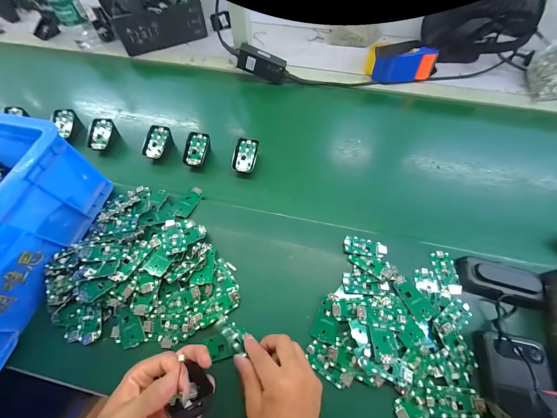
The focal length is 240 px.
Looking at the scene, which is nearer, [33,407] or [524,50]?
[33,407]

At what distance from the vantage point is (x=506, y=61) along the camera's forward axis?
2.179 feet

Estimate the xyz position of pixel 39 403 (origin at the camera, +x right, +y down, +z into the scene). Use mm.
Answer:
(-576, 468, 585)

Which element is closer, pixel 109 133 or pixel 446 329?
pixel 446 329

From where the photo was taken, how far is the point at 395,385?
11.93 inches

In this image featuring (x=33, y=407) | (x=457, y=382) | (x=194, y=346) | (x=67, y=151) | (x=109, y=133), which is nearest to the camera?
(x=194, y=346)

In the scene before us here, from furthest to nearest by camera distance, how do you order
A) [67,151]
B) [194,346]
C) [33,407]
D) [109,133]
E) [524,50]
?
[524,50]
[33,407]
[109,133]
[67,151]
[194,346]

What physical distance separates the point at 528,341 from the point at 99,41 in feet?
3.813

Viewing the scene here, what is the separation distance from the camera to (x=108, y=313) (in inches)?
13.80

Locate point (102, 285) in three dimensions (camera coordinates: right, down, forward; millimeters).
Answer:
(-241, 104, 332)

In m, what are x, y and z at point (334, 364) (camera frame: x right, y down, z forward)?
(0.073, 0.201, 0.315)

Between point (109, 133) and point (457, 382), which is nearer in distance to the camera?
point (457, 382)

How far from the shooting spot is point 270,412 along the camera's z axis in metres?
0.249

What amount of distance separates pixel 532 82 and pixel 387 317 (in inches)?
28.40

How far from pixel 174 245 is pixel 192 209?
0.084 meters

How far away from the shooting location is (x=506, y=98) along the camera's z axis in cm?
62.0

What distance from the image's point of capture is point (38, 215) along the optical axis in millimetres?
337

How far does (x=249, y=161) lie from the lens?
469 millimetres

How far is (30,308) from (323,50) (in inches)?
34.21

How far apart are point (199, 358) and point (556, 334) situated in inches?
17.99

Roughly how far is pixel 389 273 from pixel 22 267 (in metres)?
0.513

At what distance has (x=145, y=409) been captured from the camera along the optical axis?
20.6cm

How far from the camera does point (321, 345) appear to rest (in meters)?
0.331
